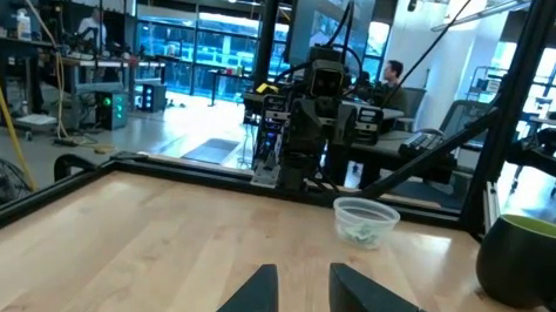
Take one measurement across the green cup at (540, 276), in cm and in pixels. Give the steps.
Real span: about 10.7 cm
Edge pixels: (535, 306), (551, 224)
Span in the image = sqrt((551 - 535)^2 + (306 - 224)^2) = 84 px
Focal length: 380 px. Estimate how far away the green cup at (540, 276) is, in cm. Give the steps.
Distance = focal length * real span / span in the image = 380 * 10.7 / 84 = 48.4 cm
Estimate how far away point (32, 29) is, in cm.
417.1
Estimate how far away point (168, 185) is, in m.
0.748
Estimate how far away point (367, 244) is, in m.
0.603
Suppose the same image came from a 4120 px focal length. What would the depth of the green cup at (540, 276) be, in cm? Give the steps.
Distance = focal length * real span / span in the image = 4120 * 10.7 / 84 = 524.8 cm
